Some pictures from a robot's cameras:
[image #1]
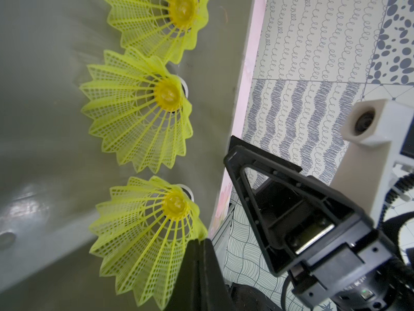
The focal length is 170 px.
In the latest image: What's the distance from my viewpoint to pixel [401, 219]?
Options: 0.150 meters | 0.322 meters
0.150 meters
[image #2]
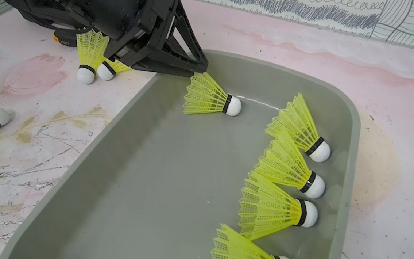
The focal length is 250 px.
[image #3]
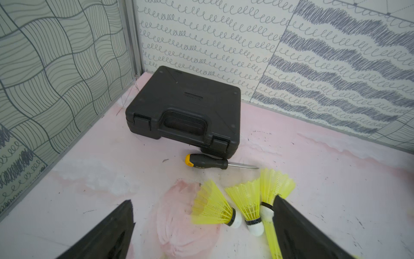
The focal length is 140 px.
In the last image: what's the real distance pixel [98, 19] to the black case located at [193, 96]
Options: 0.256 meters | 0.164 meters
0.256 meters
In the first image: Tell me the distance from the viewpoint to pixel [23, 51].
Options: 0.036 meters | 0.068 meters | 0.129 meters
0.068 meters
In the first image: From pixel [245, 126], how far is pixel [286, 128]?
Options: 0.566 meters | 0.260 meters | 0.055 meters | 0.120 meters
0.120 meters
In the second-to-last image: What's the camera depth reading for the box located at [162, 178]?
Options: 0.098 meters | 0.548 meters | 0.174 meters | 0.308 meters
0.308 meters
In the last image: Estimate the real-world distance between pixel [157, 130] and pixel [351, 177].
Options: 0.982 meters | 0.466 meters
0.466 meters
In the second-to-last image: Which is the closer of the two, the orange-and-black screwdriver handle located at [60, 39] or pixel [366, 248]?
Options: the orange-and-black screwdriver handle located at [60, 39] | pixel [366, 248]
pixel [366, 248]
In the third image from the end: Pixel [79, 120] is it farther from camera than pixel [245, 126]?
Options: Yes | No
No
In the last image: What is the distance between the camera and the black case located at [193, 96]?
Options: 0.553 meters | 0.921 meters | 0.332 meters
0.332 meters
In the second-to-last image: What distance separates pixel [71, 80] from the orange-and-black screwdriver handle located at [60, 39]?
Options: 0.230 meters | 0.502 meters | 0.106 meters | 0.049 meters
0.106 meters
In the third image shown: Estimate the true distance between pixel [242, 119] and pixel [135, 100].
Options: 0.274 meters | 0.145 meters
0.274 meters
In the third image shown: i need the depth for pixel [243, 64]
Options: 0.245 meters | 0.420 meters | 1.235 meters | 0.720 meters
0.420 meters
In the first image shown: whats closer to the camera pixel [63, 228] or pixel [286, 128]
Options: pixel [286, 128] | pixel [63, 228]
pixel [63, 228]
